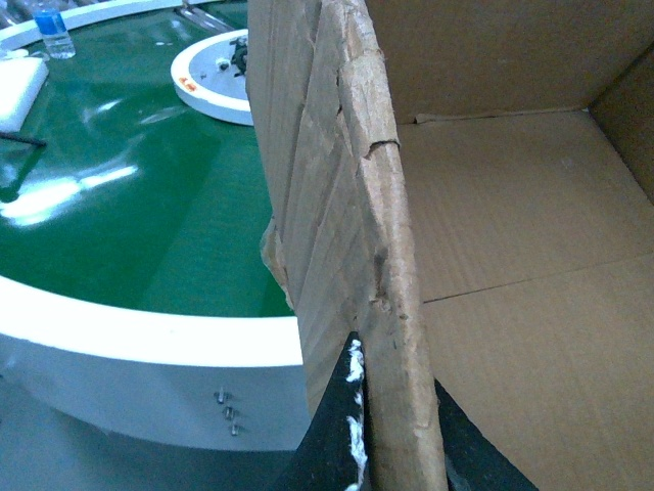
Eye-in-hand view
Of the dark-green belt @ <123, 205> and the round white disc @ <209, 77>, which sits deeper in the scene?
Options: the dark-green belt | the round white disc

the round white disc

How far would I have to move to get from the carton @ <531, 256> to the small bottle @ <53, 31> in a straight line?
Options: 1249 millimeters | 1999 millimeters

1249 millimeters

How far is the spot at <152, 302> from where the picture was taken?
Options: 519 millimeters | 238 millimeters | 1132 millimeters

519 millimeters

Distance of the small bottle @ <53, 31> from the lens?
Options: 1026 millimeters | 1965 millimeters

1026 millimeters

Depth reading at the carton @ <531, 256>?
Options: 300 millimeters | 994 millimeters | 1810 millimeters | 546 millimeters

300 millimeters

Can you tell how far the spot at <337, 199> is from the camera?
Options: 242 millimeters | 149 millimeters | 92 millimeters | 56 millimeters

92 millimeters

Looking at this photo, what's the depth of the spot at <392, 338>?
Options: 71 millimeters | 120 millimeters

71 millimeters

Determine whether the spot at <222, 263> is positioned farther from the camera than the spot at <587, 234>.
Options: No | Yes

Yes

